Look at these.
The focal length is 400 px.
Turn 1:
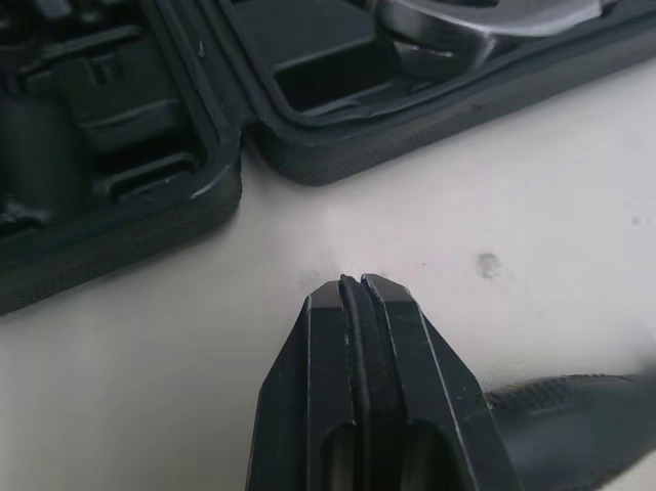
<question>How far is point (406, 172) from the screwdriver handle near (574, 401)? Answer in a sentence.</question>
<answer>The distance separating point (406, 172) and the screwdriver handle near (574, 401) is roughly 8.0 cm.</answer>
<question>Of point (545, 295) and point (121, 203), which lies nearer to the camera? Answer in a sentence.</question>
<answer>For point (545, 295) versus point (121, 203), closer to the camera is point (121, 203).</answer>
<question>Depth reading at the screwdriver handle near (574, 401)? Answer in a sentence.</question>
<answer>In this image, the depth of the screwdriver handle near (574, 401) is roughly 9.1 cm.</answer>
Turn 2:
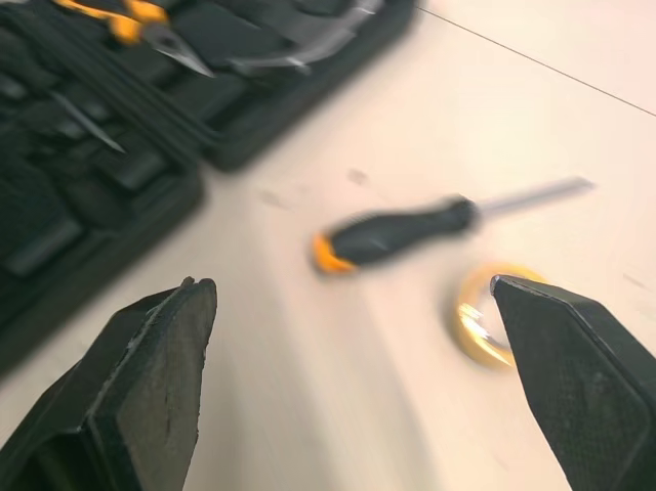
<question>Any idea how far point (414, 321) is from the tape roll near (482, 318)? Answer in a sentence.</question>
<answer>A string stretched from point (414, 321) to the tape roll near (482, 318) would measure 3.1 cm.</answer>
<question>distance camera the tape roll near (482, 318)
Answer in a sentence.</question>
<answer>From the viewpoint of this photo, the tape roll near (482, 318) is 18.4 cm away.</answer>
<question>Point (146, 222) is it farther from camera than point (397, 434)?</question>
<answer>yes</answer>
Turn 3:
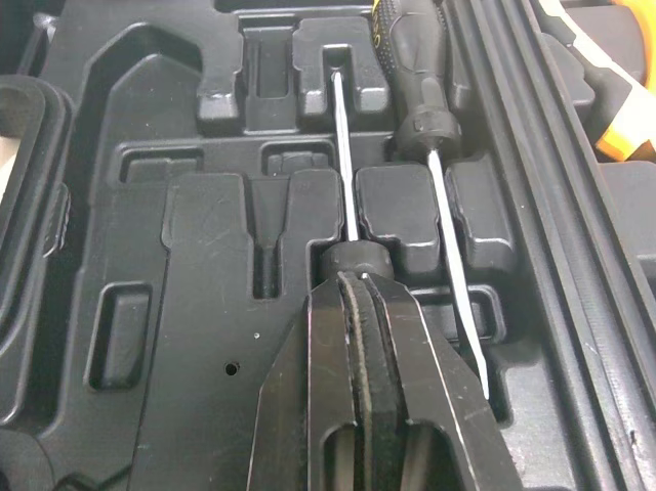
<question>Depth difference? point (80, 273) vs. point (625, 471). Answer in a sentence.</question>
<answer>From the camera, point (80, 273) is more distant than point (625, 471) by 3.4 cm.</answer>
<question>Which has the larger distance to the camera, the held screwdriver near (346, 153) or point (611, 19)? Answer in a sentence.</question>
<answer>Of the held screwdriver near (346, 153) and point (611, 19), the camera is farther from point (611, 19).</answer>
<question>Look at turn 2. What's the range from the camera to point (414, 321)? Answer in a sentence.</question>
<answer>Seen from the camera, point (414, 321) lies at a depth of 19.4 cm.</answer>
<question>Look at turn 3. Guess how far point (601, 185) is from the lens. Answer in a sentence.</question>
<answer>Along the camera's viewing axis, point (601, 185) is 11.1 cm out.</answer>
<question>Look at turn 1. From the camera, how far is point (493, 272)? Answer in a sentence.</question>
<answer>The z-distance from the camera to point (493, 272) is 12.1 cm.</answer>
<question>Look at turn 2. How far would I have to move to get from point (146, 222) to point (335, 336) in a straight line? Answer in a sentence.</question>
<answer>The direct distance between point (146, 222) and point (335, 336) works out to 11.0 cm.</answer>
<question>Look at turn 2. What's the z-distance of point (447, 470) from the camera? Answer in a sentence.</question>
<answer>Measured from the camera, point (447, 470) is 16.3 cm away.</answer>
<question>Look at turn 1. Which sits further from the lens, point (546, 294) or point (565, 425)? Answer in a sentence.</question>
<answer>Depth comparison of point (565, 425) and point (546, 294): the farther is point (546, 294).</answer>
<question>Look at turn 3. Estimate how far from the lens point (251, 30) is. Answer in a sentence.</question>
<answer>In camera coordinates, point (251, 30) has a depth of 16.6 cm.</answer>
